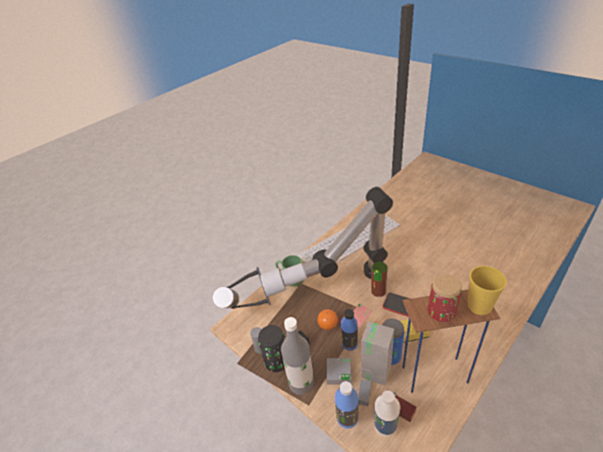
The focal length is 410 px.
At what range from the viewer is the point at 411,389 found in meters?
1.16

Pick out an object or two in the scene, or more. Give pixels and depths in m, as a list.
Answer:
- jar [271, 347]: 1.168 m
- bottle [297, 360]: 1.073 m
- box [376, 352]: 1.100 m
- can [379, 279]: 1.375 m

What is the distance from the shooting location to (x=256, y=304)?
4.238ft

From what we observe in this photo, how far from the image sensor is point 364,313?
4.567 ft

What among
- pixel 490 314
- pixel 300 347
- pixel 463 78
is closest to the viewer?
pixel 490 314

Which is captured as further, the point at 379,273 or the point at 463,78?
the point at 463,78

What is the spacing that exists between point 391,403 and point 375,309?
43.4cm

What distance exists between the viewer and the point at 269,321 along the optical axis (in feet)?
4.61

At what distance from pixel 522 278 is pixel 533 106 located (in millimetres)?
724

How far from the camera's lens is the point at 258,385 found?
2144 mm

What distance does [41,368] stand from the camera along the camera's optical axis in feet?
7.70

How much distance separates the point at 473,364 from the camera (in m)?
1.11

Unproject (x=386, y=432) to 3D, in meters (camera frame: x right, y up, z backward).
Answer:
(0.224, -0.543, -1.065)

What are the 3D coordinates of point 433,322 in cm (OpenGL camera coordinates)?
(31.7, -23.1, -97.2)

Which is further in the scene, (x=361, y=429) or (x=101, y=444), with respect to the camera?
(x=101, y=444)

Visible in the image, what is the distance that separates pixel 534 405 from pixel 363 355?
1.33 m

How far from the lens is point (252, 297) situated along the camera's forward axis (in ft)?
4.91

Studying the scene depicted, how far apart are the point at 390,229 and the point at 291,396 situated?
80.1 centimetres
